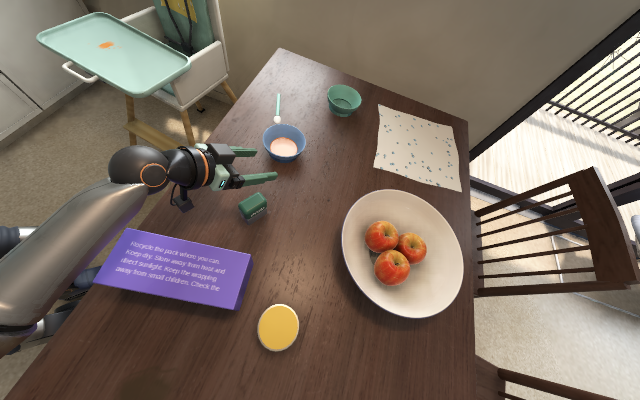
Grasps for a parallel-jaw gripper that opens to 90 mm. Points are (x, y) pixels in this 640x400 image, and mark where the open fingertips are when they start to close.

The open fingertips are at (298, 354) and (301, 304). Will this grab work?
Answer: No

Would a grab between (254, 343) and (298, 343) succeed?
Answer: Yes

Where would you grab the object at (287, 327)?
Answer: [[274, 352], [280, 302]]

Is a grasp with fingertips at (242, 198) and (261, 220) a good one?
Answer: Yes

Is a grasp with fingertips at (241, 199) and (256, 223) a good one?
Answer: Yes

